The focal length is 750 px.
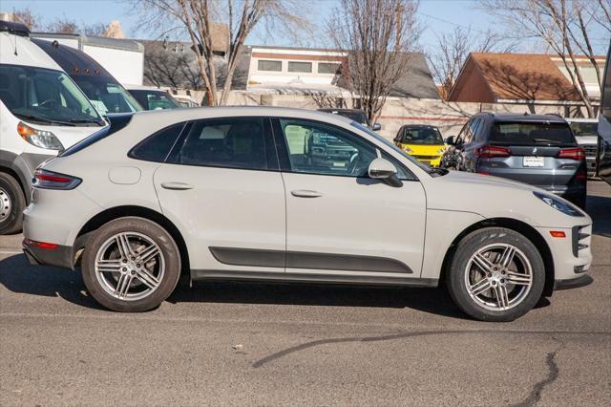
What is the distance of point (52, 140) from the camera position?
31.1 ft

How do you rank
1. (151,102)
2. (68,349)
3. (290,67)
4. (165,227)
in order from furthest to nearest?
1. (290,67)
2. (151,102)
3. (165,227)
4. (68,349)

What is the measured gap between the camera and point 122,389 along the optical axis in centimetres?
448

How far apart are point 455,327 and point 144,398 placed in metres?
2.68

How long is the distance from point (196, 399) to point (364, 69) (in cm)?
3003

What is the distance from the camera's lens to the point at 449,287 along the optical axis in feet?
19.9

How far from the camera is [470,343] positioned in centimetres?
555

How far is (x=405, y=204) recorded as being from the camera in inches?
235

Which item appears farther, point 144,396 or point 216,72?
point 216,72

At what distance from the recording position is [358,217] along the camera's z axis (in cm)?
595

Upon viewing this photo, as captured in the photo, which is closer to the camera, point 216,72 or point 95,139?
point 95,139

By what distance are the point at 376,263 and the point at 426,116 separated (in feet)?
101

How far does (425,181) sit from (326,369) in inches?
74.3

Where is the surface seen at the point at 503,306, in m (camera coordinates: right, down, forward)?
(1.60, 0.83, 6.10)

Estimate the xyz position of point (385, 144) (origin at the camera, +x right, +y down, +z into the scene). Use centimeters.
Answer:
(65, -48, 615)

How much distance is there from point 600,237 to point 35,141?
305 inches

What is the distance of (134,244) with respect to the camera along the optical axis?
19.9 ft

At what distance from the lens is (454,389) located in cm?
461

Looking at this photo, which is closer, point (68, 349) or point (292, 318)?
point (68, 349)

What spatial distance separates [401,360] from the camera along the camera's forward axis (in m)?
5.12

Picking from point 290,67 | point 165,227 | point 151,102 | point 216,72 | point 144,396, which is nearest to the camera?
point 144,396

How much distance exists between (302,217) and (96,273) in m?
1.71

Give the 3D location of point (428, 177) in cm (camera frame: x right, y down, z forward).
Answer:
(99, -21, 609)
